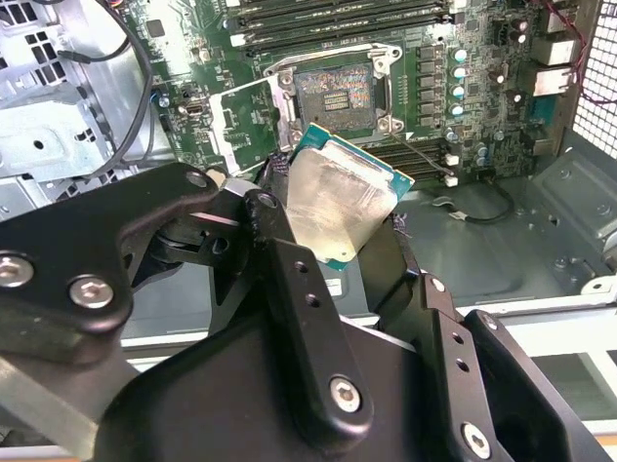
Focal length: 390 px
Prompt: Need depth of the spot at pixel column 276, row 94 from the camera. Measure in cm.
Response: 28.8 centimeters or so.

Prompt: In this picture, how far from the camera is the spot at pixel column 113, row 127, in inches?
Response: That's 13.0 inches.

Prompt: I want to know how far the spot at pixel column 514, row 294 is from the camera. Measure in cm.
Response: It's roughly 23.7 centimeters from the lens.

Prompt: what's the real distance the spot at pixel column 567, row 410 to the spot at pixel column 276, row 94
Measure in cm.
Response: I'd say 26.0 centimeters.

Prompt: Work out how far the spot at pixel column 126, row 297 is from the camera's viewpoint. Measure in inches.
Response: Looks like 2.5 inches.

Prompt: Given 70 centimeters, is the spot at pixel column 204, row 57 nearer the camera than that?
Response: yes

